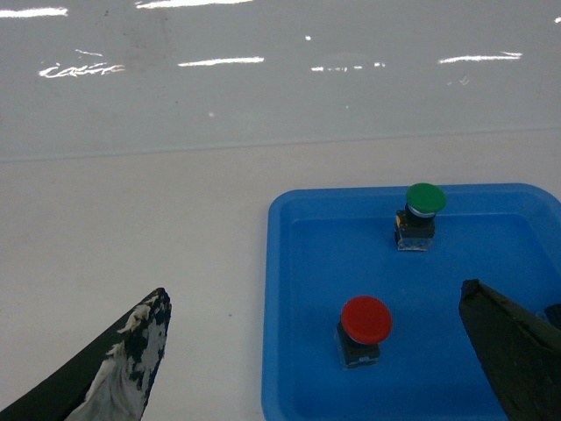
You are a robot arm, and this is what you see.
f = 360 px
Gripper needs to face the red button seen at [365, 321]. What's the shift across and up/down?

right: 50 mm, down: 128 mm

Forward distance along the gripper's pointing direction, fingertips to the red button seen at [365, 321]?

114 mm

